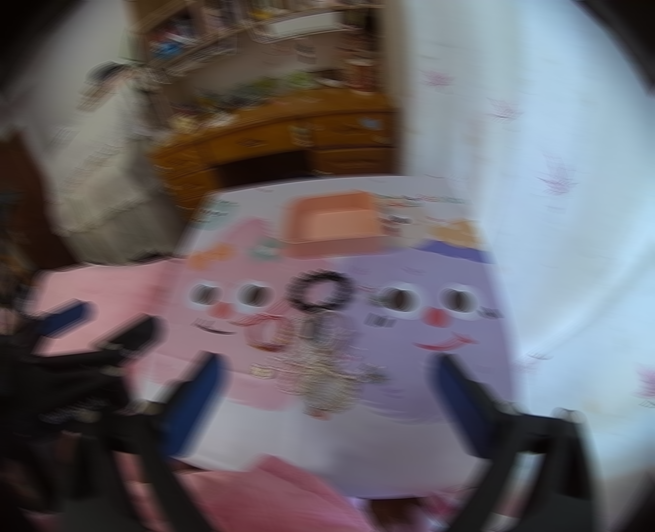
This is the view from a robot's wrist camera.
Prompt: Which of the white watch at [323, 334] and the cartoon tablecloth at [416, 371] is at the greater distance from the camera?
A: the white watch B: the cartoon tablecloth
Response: A

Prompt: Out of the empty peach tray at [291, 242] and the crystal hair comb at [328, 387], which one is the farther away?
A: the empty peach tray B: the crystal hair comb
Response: A

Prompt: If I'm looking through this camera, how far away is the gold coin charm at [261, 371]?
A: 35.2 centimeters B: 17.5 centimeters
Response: A

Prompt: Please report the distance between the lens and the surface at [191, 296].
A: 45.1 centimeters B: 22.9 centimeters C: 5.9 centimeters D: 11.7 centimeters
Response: A

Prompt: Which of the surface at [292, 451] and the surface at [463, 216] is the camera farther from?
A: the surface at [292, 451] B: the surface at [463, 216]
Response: B

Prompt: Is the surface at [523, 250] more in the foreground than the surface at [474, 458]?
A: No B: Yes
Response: A

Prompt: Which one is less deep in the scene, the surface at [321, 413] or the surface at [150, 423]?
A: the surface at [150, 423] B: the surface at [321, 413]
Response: A

